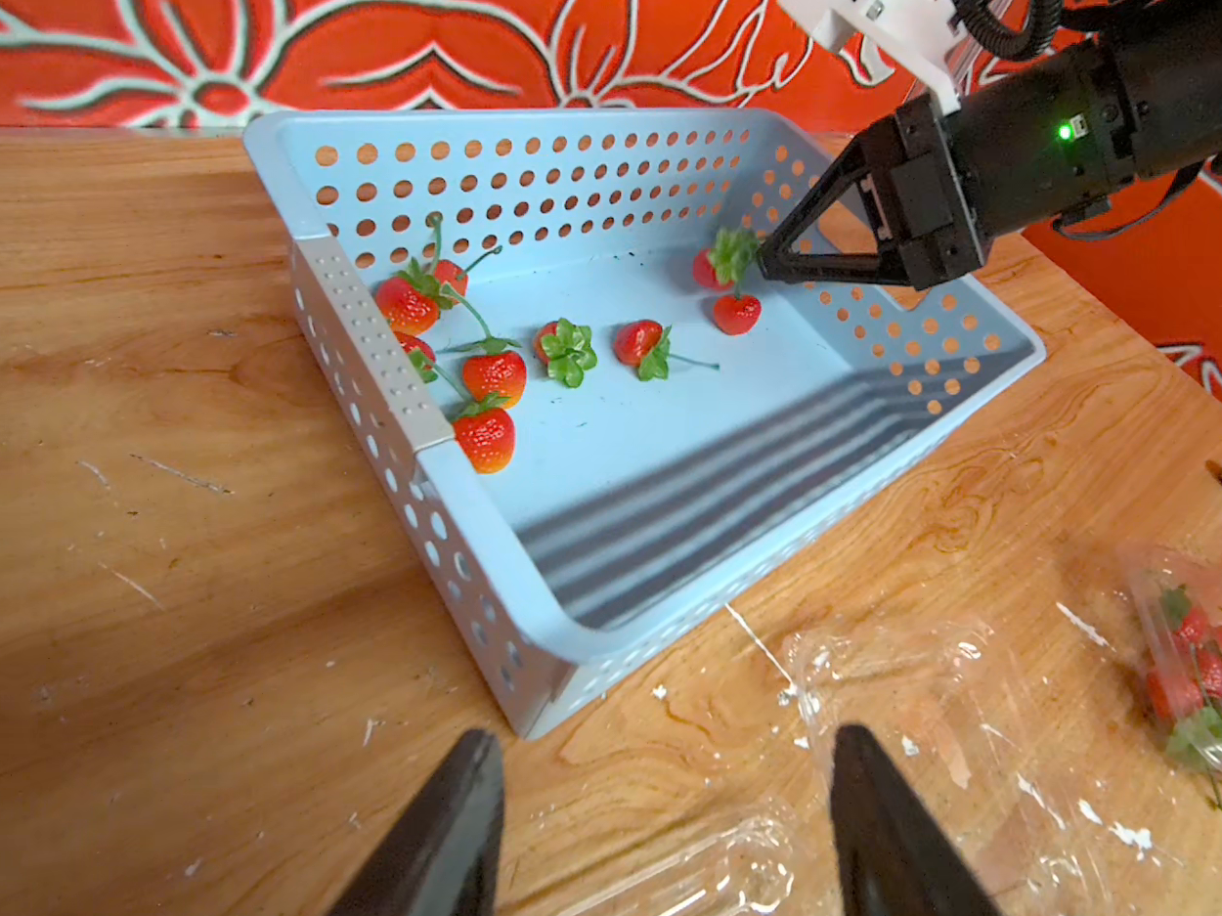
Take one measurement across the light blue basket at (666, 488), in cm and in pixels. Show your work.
True span: about 21.0 cm
Opposite edges: (478, 112), (791, 555)
Span in the image = sqrt((791 - 478)^2 + (555 - 112)^2) = 542 px
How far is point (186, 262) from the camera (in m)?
0.279
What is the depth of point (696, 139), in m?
0.364
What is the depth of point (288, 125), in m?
0.234
